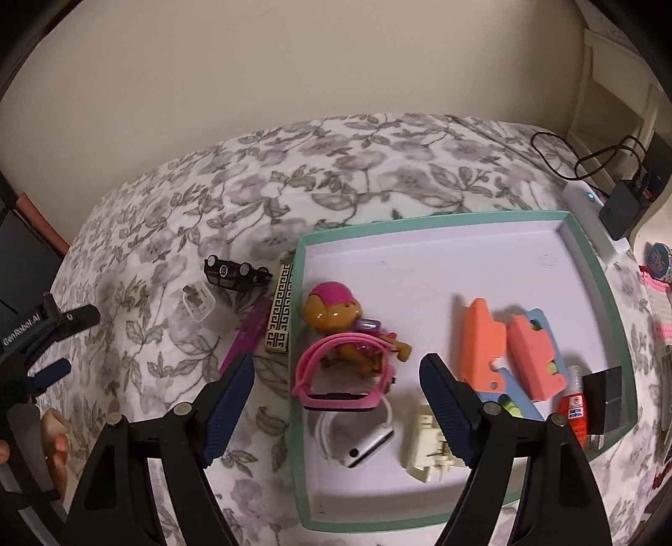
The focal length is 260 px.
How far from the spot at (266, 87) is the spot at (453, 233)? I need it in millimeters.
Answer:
425 millimeters
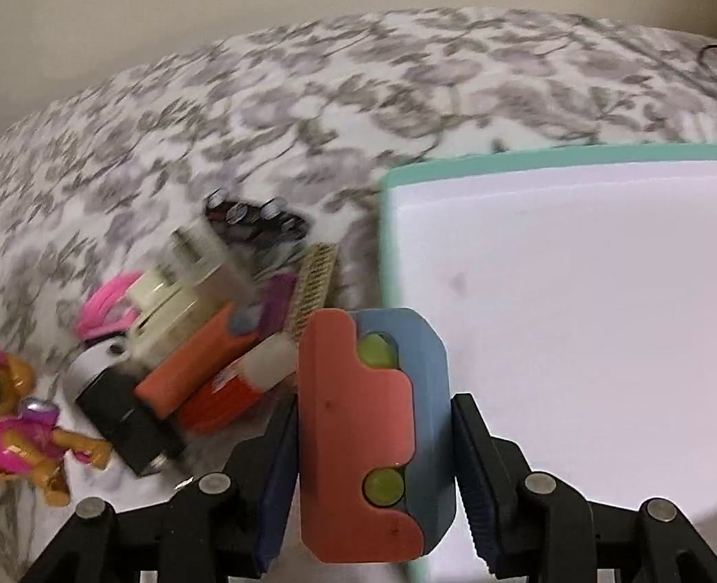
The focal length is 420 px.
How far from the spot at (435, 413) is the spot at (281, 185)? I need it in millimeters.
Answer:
225 millimeters
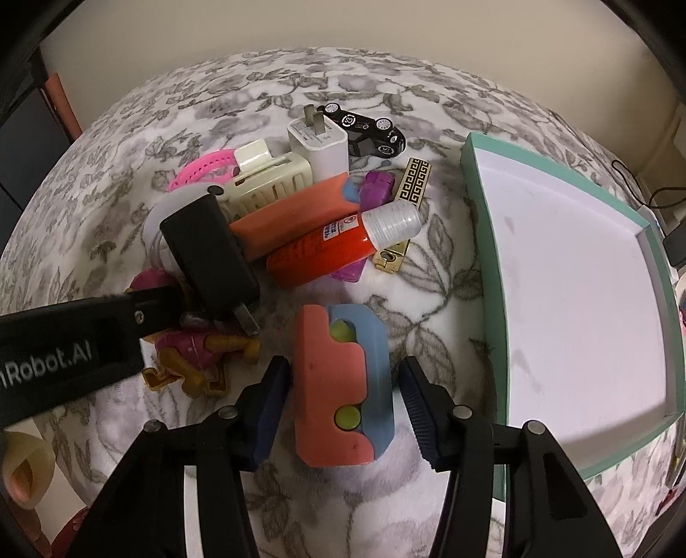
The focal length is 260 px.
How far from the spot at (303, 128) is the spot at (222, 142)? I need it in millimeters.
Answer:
115 millimeters
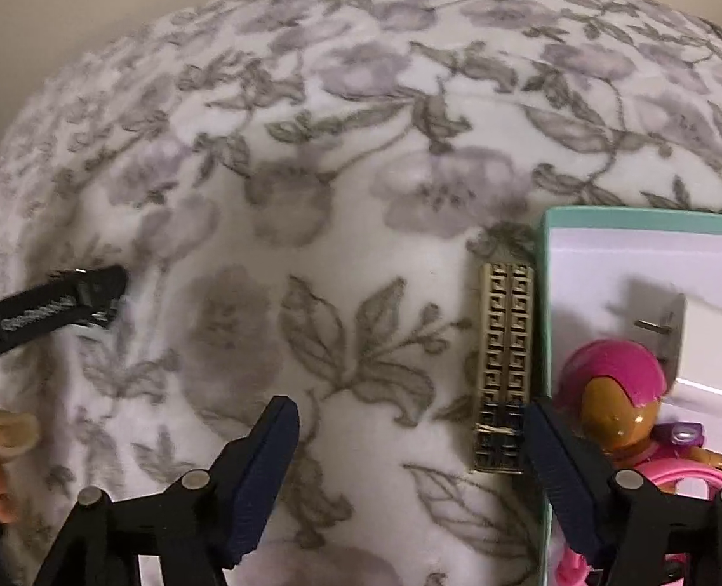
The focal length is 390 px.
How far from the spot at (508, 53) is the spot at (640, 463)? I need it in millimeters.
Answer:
244 millimeters
